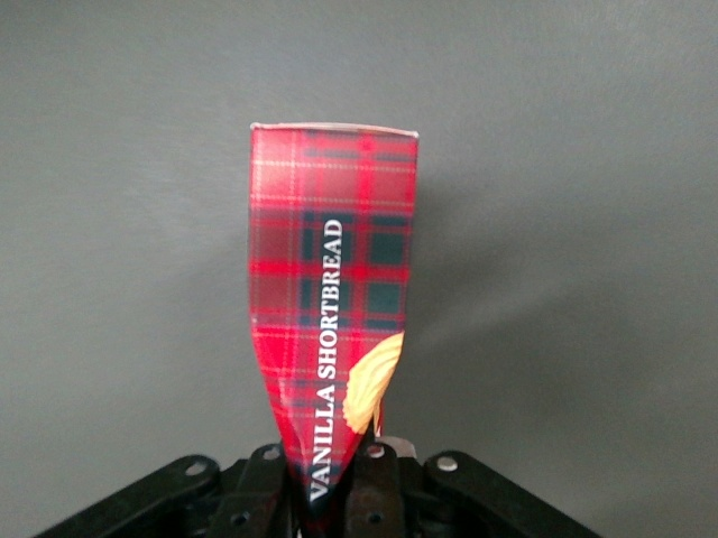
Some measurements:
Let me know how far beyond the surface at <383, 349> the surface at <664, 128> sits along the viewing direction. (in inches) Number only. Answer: 4.5
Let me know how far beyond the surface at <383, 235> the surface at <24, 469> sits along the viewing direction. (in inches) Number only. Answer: 5.7
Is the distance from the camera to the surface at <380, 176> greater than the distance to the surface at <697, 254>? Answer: No
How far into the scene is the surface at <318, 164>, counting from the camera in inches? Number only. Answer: 4.0
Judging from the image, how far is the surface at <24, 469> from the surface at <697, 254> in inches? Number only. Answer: 15.5
